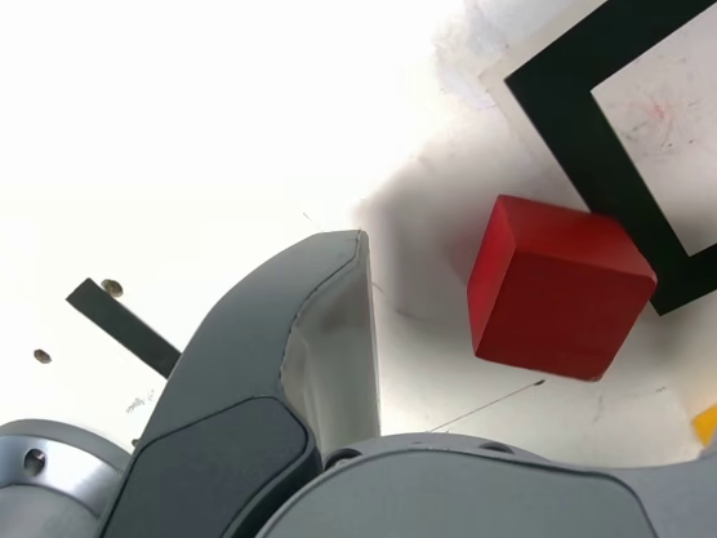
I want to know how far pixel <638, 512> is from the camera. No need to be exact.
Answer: 5 centimeters.
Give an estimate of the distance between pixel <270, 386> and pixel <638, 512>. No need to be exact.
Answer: 5 centimeters.
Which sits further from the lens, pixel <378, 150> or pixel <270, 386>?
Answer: Pixel <378, 150>.
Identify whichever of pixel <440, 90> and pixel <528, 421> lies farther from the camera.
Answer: Pixel <528, 421>.
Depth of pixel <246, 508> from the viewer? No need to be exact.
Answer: 6 centimeters.
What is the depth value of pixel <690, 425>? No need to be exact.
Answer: 21 centimeters.
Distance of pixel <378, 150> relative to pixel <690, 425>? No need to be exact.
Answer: 18 centimeters.
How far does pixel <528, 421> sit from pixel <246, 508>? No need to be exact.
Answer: 19 centimeters.
